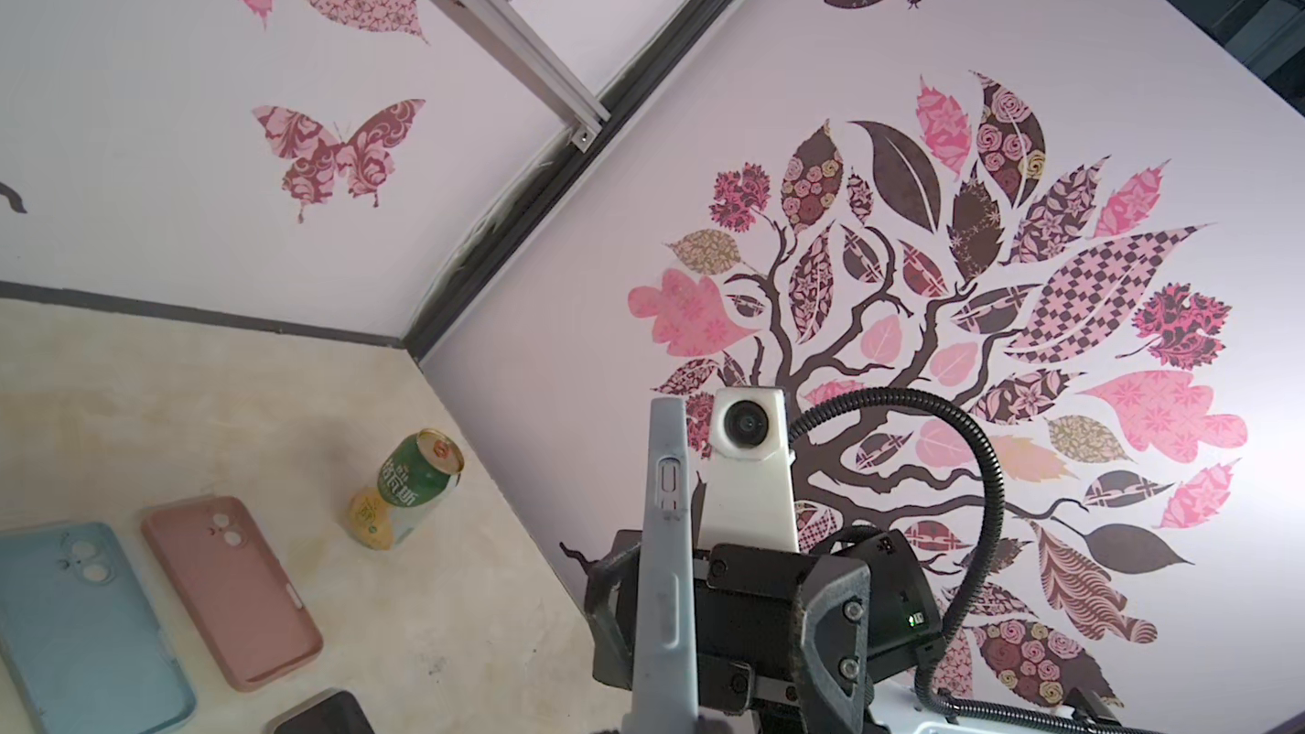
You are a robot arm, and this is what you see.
> If the empty blue shell seen at (80, 641) and the standing green can seen at (407, 487) were both pushed rightward across the camera's view, which of the standing green can seen at (407, 487) or the empty blue shell seen at (80, 641) would be in the lead?
The standing green can.
> If the standing green can seen at (407, 487) started tipping sideways toward the empty blue shell seen at (80, 641), which side of the standing green can seen at (407, 487), right or left as the camera sees it, would need a brace?
Left.
